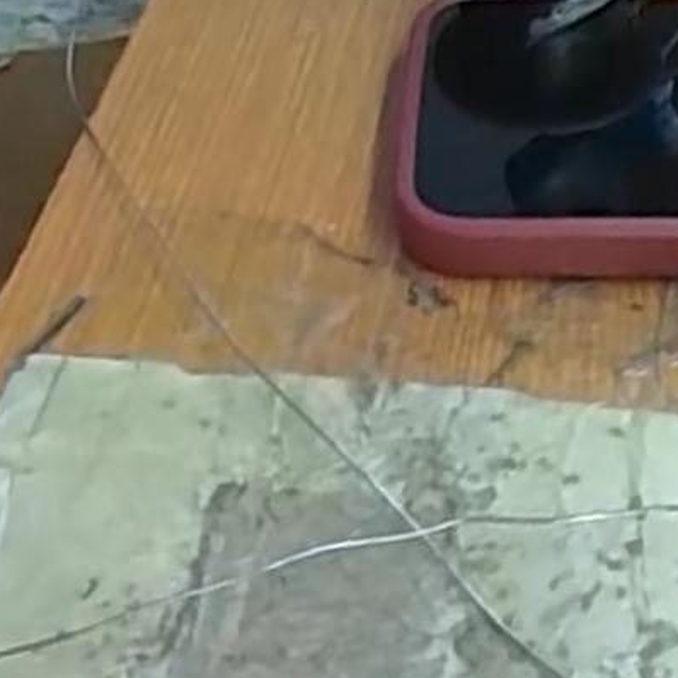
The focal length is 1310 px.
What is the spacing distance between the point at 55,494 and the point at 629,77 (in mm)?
183

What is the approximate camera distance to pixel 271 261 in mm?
267

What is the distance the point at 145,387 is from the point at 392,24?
12.5cm

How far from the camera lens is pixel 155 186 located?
0.936ft

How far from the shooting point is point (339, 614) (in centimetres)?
20.9

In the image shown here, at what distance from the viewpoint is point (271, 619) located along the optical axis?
209mm

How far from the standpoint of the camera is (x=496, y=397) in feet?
0.771

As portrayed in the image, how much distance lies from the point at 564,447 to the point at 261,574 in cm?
5.6

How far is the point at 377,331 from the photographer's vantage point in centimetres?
25.0

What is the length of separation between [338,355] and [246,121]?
7.7cm

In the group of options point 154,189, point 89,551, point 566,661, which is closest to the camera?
point 566,661

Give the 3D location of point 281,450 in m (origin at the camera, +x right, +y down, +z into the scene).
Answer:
(-0.010, 0.019, 0.231)

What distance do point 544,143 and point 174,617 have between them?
18.9 centimetres

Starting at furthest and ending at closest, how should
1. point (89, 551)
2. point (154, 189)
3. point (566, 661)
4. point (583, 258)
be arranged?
point (154, 189)
point (583, 258)
point (89, 551)
point (566, 661)

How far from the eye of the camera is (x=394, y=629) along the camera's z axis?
0.676ft

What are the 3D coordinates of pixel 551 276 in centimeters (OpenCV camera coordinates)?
(4.1, -1.2, 25.3)

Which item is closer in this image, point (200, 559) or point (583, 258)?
point (200, 559)

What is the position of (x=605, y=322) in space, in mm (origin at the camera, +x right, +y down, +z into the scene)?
(51, -3, 246)

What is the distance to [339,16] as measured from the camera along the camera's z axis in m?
0.328

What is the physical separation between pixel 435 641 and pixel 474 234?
81mm

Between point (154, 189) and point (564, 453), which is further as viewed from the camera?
point (154, 189)

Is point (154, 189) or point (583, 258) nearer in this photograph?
point (583, 258)

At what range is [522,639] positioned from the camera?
0.202 metres
